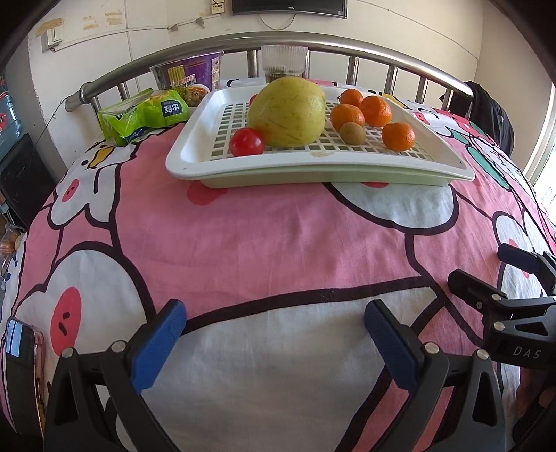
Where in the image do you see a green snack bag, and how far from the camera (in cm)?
(144, 115), 22.2 cm

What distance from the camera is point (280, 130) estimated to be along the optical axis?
0.160 metres

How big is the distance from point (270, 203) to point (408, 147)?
0.168 meters

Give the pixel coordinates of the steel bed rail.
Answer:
[313,38]

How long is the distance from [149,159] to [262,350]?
0.228 metres

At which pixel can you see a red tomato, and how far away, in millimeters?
(246, 142), 158 millimeters

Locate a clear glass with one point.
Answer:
(284, 64)

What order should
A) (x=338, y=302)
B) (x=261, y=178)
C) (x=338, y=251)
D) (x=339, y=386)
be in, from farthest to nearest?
(x=261, y=178), (x=338, y=251), (x=338, y=302), (x=339, y=386)

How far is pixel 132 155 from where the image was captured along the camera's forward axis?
0.690ft

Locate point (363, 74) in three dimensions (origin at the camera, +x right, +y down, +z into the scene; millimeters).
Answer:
(263, -491, 451)

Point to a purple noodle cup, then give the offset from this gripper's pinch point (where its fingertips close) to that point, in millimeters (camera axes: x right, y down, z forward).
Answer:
(189, 78), offset (-135, -291, 118)

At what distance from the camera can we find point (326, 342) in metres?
0.101

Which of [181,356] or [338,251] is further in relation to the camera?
[338,251]

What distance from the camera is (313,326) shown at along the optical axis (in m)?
0.106

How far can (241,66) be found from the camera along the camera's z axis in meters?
0.465

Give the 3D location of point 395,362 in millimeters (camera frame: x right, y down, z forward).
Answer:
(51, 52, 69)

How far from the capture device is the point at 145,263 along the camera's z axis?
5.04 inches

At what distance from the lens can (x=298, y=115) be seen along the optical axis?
14.7 centimetres

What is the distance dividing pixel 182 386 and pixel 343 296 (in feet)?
0.336

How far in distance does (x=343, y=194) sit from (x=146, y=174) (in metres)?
0.194

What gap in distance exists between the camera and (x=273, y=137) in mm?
169

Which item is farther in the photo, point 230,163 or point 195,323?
point 230,163

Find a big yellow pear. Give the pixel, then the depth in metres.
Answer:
[287,112], 0.146 metres
